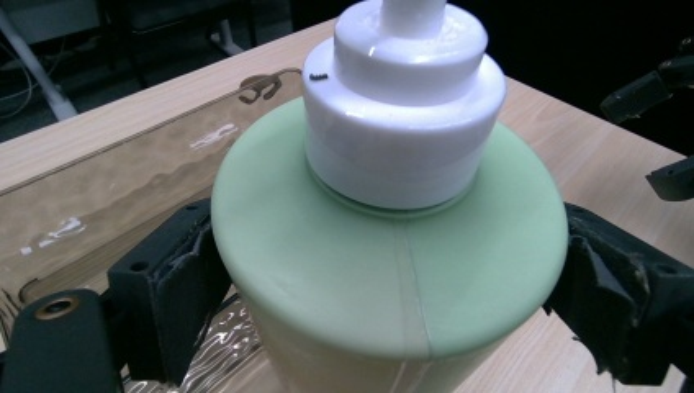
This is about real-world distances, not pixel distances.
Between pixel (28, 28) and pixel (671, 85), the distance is 1.641 m.
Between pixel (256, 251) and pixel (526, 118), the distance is 0.421 m.
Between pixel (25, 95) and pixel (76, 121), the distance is 1.488 m.
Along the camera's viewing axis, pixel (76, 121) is 0.375 m out.
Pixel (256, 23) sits 1.840 m from the camera.
